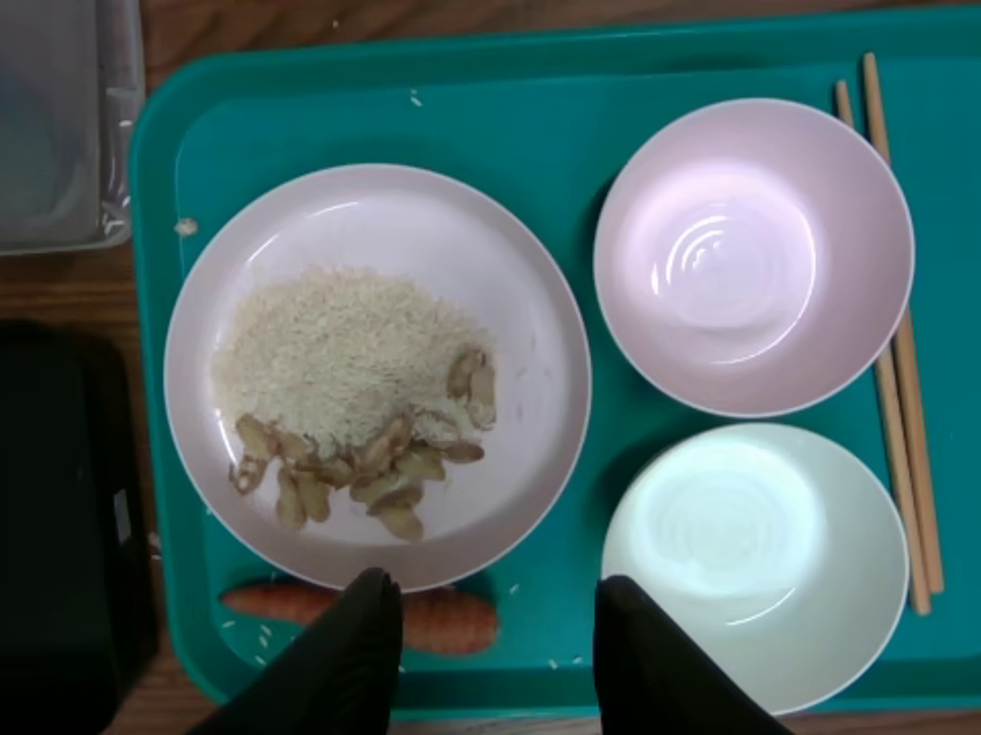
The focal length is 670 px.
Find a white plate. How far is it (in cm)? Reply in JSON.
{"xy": [395, 221], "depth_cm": 29.5}
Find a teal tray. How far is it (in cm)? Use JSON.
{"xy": [544, 103], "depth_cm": 29.4}
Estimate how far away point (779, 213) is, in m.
0.288
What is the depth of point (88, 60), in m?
0.294
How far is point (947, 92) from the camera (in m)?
0.286
